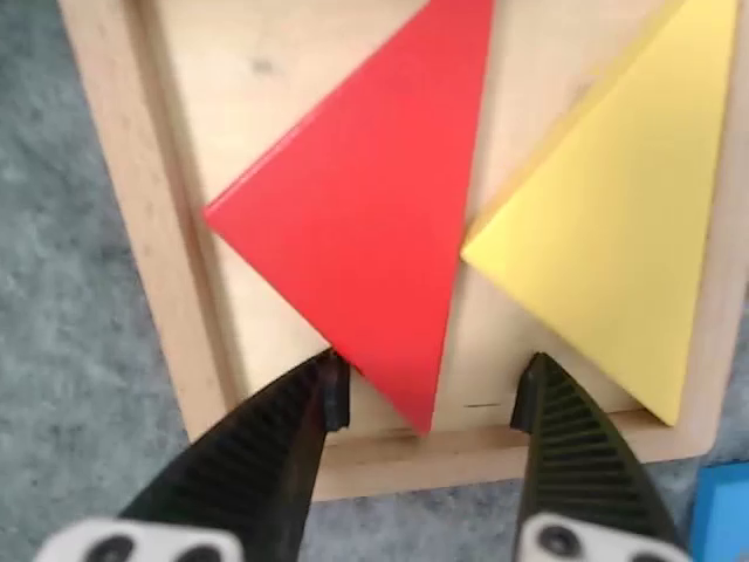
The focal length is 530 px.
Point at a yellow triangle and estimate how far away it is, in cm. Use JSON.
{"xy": [609, 234], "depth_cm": 11.7}
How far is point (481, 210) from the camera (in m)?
0.120
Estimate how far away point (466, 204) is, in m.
0.113
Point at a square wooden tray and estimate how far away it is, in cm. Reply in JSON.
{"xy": [116, 177], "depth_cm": 10.4}
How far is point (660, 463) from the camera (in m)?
0.148
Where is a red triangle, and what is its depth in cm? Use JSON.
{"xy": [363, 234], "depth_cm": 11.3}
